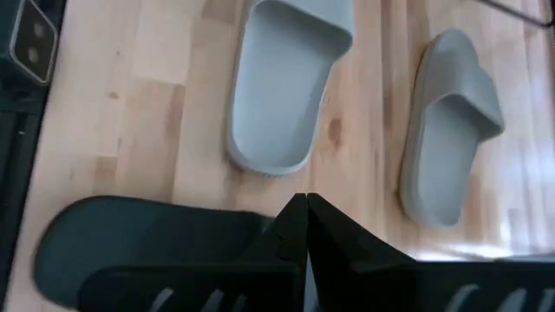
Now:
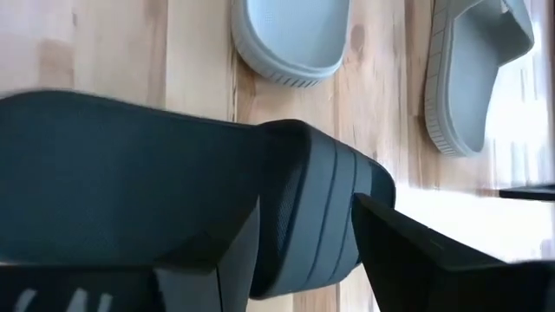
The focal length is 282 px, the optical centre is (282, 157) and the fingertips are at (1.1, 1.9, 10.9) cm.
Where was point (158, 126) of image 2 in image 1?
[167, 213]
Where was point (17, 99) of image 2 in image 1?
[82, 201]
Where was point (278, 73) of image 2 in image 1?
[255, 171]
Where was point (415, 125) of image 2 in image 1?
[393, 199]
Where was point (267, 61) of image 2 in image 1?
[245, 165]
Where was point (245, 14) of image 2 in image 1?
[231, 134]
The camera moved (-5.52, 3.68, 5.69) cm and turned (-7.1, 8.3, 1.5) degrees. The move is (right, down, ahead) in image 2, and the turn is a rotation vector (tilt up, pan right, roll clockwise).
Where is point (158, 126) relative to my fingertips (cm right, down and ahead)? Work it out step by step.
Match in image 1: (167, 213)
Lens distortion: small
Without the rotation = (167, 213) rotated by (7.1, -8.3, -1.5) degrees = (120, 184)
Disparity in y = 184 - 126 = 58 px
Pixels from centre = 184 - 157 = 27 px
Depth = (focal length * move down - pixels from centre * move ahead) / disparity = (282 * 3.68 - 27 * 5.69) / 58 = (1037.76 - 153.63) / 58 = 884.13 / 58 = 15.2 cm
Right of the camera = (x - centre x) * depth / focal length = (158 - 282) * 15.2 / 282 = -6.7 cm
Down from the camera = (y - centre y) * depth / focal length = (126 - 157) * 15.2 / 282 = -1.7 cm
From the fingertips = (right, down, depth) - fingertips = (-6.7, -1.7, 15.2) - (1.1, 1.9, 10.9) = (-7.8, -3.6, 4.3) cm
Is that point where the fingertips would close? no
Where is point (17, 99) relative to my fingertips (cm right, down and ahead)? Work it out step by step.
Match in image 1: (82, 201)
Lens distortion: small
Without the rotation = (82, 201) rotated by (7.1, -8.3, -1.5) degrees = (18, 175)
Disparity in y = 175 - 99 = 76 px
Pixels from centre = 175 - 157 = 18 px
Depth = (focal length * move down - pixels from centre * move ahead) / disparity = (282 * 3.68 - 18 * 5.69) / 76 = (1037.76 - 102.42) / 76 = 935.34 / 76 = 12.3 cm
Right of the camera ~ -11.8 cm
Down from the camera ~ -2.6 cm
From the fingertips = (right, down, depth) - fingertips = (-11.8, -2.6, 12.3) - (1.1, 1.9, 10.9) = (-12.9, -4.5, 1.4) cm
Is that point where the fingertips would close? no
